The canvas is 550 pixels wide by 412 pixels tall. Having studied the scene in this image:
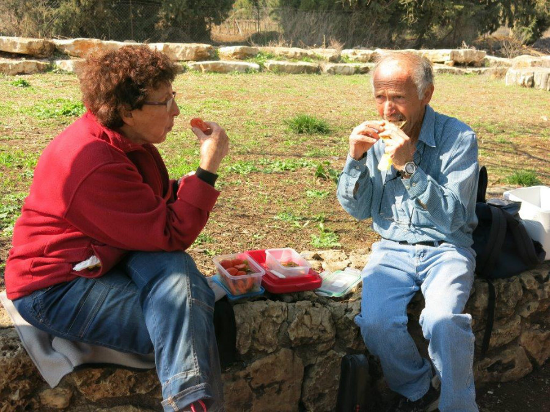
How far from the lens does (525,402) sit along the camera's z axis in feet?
10.2

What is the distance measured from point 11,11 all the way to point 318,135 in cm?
1232

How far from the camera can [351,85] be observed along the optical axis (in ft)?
38.6

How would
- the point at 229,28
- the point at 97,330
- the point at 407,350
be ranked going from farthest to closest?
1. the point at 229,28
2. the point at 407,350
3. the point at 97,330

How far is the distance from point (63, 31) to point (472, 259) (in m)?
16.0

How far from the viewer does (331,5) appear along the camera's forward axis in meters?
22.5

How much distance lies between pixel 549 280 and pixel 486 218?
67cm

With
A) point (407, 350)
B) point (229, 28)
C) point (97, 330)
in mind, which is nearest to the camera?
point (97, 330)

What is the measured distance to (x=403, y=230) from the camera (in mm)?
2791

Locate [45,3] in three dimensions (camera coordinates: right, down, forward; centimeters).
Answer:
(-639, -563, 1571)

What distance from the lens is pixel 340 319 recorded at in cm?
275

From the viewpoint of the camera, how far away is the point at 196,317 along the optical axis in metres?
2.02

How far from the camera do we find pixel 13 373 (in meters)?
2.15

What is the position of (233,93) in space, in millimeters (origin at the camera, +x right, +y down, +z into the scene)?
(-708, -1912, 9547)

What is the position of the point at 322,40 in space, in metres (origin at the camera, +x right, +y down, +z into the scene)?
(1.75, -6.04, 20.58)

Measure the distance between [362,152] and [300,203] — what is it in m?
1.90

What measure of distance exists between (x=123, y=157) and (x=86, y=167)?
0.16m

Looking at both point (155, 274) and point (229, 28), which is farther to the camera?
point (229, 28)

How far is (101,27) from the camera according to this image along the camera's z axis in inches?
657

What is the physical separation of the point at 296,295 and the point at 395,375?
60 cm

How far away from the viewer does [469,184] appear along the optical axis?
2604 millimetres

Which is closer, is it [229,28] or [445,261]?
[445,261]

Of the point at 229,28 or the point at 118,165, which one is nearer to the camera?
the point at 118,165
